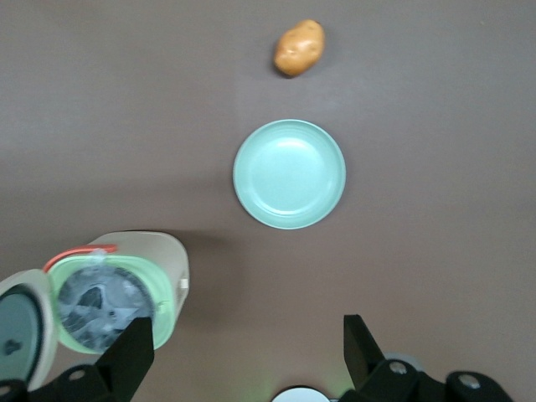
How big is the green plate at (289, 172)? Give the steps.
Actual size ≈ 20.4 cm
Opposite edges: (234, 174), (345, 174)
Apparent size = 345 - 234 = 111 px
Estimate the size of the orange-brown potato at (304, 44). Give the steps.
Actual size ≈ 9.4 cm
Opposite edges: (275, 65), (323, 31)
Apparent size = √((323 - 275)² + (65 - 31)²) = 59 px
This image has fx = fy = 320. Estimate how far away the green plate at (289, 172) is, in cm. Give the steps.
Distance = focal length · actual size / apparent size = 320 · 20.4 / 111 = 58.8 cm
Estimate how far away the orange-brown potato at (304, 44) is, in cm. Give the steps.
Distance = focal length · actual size / apparent size = 320 · 9.4 / 59 = 51.0 cm
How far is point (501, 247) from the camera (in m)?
0.65
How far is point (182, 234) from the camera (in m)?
0.63
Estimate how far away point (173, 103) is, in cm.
57.8
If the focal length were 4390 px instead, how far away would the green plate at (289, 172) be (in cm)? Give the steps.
Distance = focal length · actual size / apparent size = 4390 · 20.4 / 111 = 806.8 cm
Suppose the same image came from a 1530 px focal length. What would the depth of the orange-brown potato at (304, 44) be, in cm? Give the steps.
Distance = focal length · actual size / apparent size = 1530 · 9.4 / 59 = 243.8 cm
